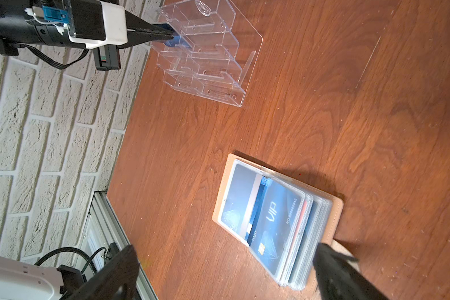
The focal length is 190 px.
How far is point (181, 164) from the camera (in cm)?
38.3
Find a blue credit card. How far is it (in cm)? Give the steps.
Pixel: (281, 202)
Edge pixels: (262, 263), (286, 187)
Apparent size = √((286 − 262)² + (263 − 187)²) = 80 px
Physical size ≈ 8.6 cm
Distance = focal length × physical size / apparent size = 190 × 8.6 / 80 = 20.4 cm
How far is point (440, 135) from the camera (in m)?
0.163
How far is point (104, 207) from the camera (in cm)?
59.3
